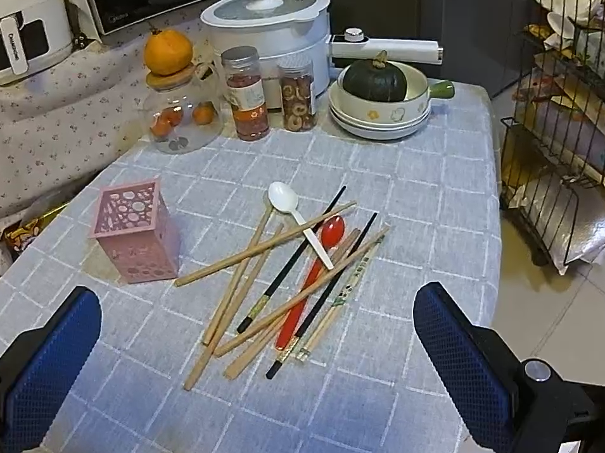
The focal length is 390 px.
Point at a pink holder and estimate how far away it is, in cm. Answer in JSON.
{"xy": [136, 231], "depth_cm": 38.3}
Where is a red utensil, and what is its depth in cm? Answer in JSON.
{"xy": [333, 231], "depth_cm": 47.0}
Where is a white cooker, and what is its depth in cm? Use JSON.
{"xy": [284, 22], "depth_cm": 57.5}
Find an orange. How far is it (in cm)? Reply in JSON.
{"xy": [168, 50], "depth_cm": 56.4}
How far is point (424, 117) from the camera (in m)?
0.567
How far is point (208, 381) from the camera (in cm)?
34.8
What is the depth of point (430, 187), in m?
0.500
